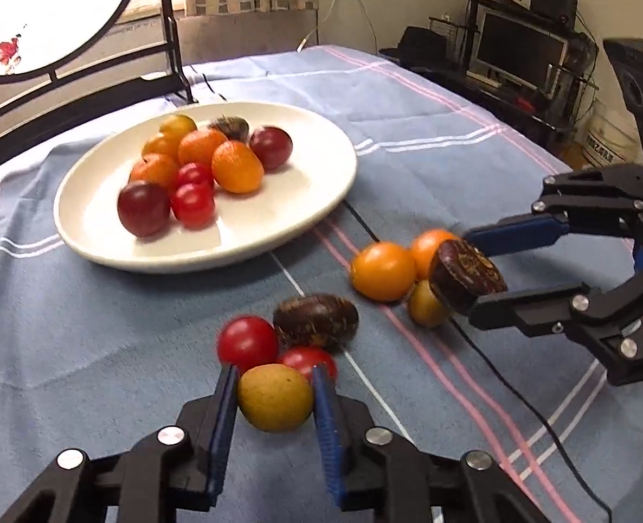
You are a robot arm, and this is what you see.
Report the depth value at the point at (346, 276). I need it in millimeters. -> 216 millimetres.
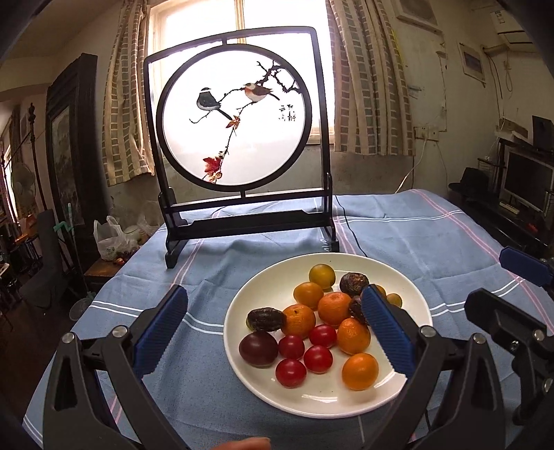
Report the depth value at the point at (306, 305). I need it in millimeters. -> 261 millimetres.
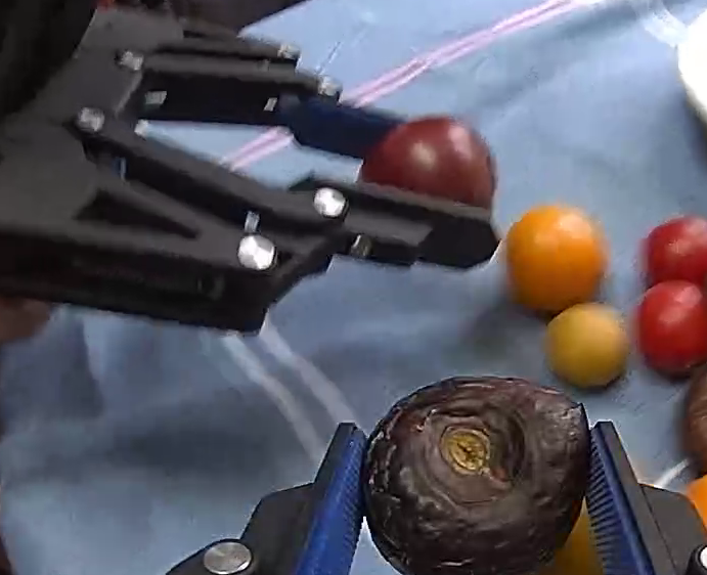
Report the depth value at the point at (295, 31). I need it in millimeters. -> 457 millimetres.
